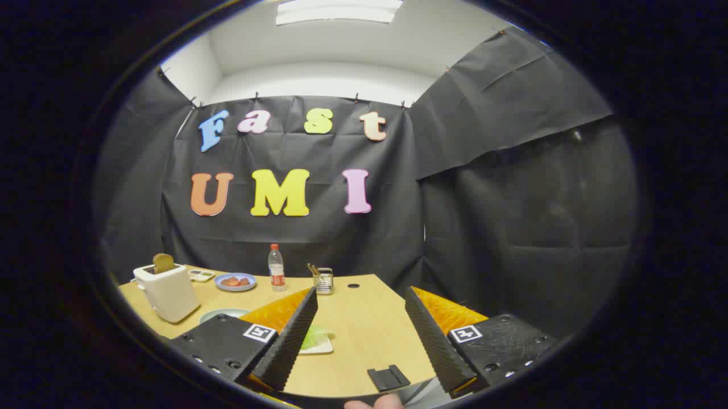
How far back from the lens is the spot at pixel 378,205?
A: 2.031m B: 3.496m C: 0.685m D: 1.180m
D
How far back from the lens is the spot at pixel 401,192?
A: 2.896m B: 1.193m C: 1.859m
B
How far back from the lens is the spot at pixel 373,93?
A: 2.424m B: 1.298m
B
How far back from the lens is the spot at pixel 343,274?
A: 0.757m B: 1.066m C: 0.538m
B
